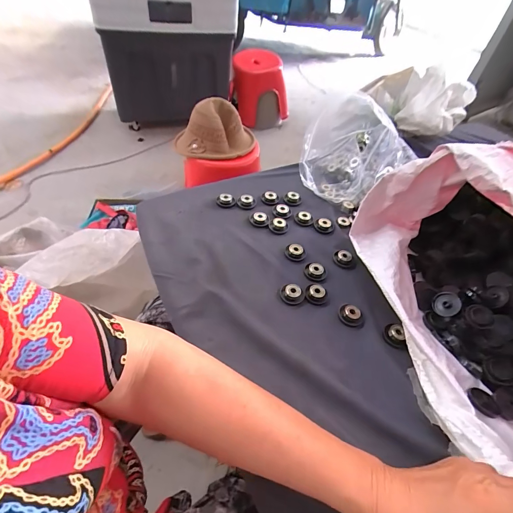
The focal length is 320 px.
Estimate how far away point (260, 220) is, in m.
0.529
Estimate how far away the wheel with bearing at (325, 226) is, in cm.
54.0
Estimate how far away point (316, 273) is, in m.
0.465
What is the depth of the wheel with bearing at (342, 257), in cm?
49.3
